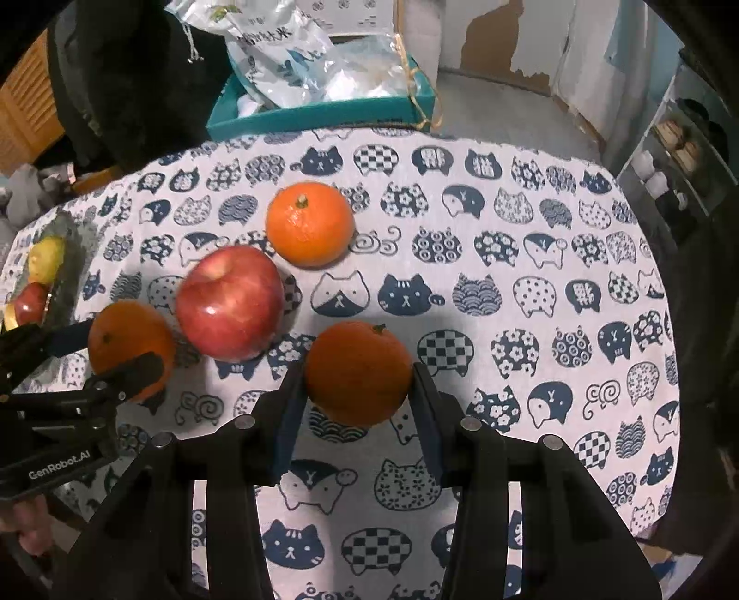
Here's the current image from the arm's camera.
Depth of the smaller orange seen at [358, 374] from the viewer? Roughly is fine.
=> Seen from the camera, the smaller orange seen at [358, 374] lies at a depth of 10 centimeters.
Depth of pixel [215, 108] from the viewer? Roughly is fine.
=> Seen from the camera, pixel [215, 108] lies at a depth of 35 centimeters.
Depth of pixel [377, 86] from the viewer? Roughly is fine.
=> Seen from the camera, pixel [377, 86] lies at a depth of 35 centimeters.
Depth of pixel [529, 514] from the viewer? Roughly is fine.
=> Seen from the camera, pixel [529, 514] lies at a depth of 5 centimeters.
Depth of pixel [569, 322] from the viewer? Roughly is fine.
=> Seen from the camera, pixel [569, 322] lies at a depth of 18 centimeters.
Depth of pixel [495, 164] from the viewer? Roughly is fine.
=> Seen from the camera, pixel [495, 164] lies at a depth of 23 centimeters.
